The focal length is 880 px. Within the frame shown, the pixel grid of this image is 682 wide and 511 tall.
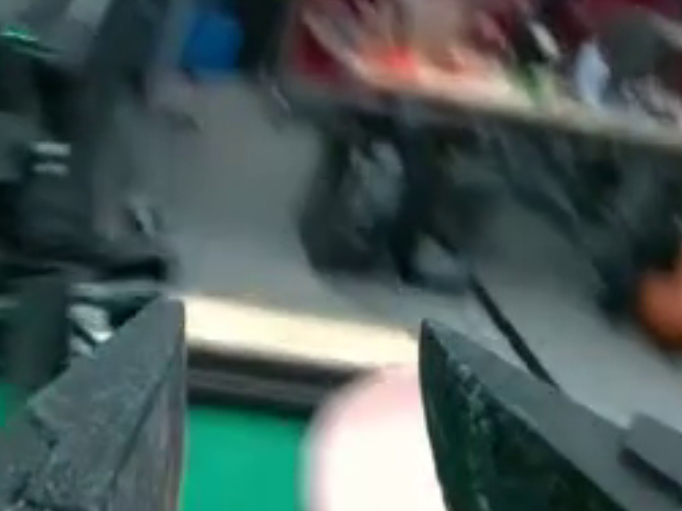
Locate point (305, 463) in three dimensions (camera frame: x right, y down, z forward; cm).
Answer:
(-2.9, 15.4, 67.6)

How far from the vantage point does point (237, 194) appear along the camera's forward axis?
3.093 meters

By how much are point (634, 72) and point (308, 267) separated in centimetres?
151.7

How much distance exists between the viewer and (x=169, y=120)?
3538 millimetres

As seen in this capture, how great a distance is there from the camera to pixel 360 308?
2590 millimetres

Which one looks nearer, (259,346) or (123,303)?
(123,303)

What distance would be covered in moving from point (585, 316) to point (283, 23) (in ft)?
5.524

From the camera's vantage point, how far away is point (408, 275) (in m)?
2.830

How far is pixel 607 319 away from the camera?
306.8 centimetres

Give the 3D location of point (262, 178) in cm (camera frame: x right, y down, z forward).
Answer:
(-30.2, -29.2, 328.8)

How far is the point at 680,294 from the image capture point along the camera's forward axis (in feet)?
9.741

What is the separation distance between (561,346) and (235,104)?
1.875 meters

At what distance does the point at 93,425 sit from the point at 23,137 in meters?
0.306

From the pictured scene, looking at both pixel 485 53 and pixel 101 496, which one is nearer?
pixel 101 496

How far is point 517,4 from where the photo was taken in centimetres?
360.5

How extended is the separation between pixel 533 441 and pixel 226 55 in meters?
3.744

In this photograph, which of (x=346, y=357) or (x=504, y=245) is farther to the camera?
(x=504, y=245)

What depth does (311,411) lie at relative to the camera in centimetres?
73.2

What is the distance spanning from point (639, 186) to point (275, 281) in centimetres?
157.7

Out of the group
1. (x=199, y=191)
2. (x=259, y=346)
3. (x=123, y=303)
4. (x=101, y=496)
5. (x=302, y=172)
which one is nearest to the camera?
(x=101, y=496)

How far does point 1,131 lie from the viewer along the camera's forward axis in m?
0.343

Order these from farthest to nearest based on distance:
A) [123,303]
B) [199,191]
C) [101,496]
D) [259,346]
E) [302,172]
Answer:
[302,172]
[199,191]
[259,346]
[123,303]
[101,496]

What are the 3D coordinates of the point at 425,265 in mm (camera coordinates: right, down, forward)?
(258, 25, 2908)
